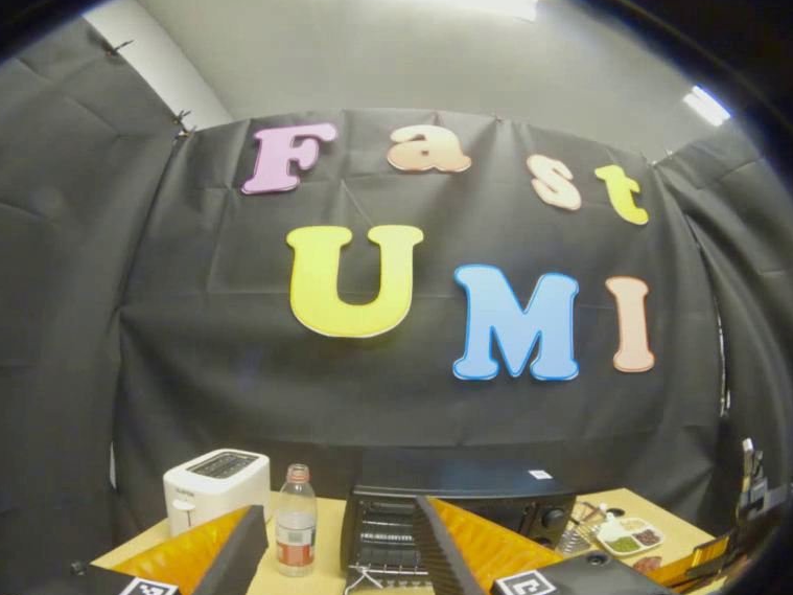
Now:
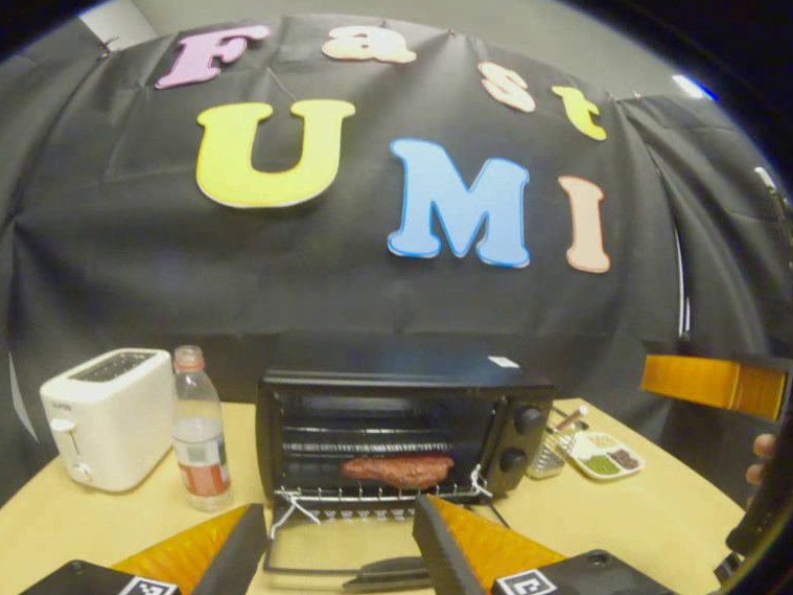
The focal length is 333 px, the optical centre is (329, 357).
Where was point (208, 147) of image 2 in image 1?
[299, 273]
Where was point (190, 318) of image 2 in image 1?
[283, 428]
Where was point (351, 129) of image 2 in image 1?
[420, 254]
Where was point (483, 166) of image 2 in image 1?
[536, 284]
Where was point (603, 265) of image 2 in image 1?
[647, 363]
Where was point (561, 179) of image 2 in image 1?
[608, 281]
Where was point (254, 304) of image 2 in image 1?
[339, 418]
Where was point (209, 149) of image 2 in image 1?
[300, 274]
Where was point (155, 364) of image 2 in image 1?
[258, 466]
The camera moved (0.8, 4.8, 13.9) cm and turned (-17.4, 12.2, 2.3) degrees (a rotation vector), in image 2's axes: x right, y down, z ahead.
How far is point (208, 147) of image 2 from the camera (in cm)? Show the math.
Same point in image 1: (299, 273)
Lens distortion: too large to triangulate
Depth by eye: about 55.0 cm
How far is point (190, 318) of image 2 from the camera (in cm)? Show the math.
Same point in image 1: (283, 428)
Lens distortion: too large to triangulate
Depth by eye: about 66.0 cm
